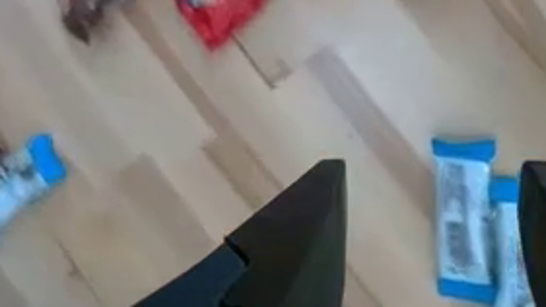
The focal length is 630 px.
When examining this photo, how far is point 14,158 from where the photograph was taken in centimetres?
41.6

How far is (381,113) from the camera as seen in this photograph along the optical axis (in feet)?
1.142

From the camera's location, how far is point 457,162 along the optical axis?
325mm

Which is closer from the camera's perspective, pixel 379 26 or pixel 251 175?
pixel 379 26

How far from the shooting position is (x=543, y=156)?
0.323 metres

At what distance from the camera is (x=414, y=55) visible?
13.18 inches

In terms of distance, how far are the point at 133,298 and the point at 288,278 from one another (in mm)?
377

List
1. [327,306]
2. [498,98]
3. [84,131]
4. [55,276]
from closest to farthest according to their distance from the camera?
[327,306]
[498,98]
[84,131]
[55,276]

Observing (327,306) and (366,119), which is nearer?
(327,306)

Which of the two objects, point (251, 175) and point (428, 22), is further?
point (251, 175)

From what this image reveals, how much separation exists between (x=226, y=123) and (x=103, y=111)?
0.079 meters

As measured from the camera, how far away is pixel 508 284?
32.5cm

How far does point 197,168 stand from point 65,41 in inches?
4.39

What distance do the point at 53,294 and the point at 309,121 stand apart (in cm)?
21.0

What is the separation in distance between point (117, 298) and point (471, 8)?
11.16 inches

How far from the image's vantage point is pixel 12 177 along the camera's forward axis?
41.8cm

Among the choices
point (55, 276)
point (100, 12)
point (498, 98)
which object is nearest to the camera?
point (498, 98)

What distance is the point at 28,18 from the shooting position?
0.411 m

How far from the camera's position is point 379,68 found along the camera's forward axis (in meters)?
0.343

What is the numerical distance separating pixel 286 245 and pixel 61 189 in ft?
1.234

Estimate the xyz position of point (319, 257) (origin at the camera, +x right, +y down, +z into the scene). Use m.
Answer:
(0.006, 0.013, 0.082)

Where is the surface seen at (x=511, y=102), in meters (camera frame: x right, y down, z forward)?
(0.128, -0.027, 0.322)

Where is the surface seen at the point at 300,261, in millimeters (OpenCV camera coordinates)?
(3, 12, 73)
